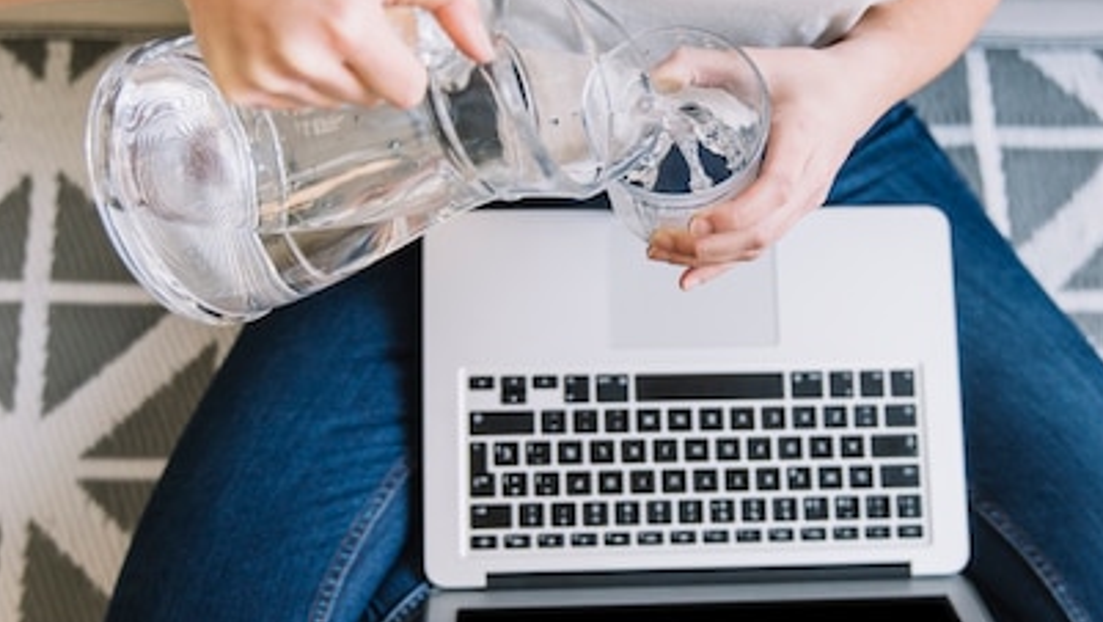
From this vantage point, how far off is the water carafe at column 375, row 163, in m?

1.116 meters

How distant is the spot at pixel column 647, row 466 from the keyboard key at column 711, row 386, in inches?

2.4 inches

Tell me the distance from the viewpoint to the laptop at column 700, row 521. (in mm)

1336 millimeters

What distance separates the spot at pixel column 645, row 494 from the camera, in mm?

1336 millimeters

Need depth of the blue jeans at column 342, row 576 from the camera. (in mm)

1336 millimeters

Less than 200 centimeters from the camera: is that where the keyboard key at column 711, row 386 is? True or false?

true

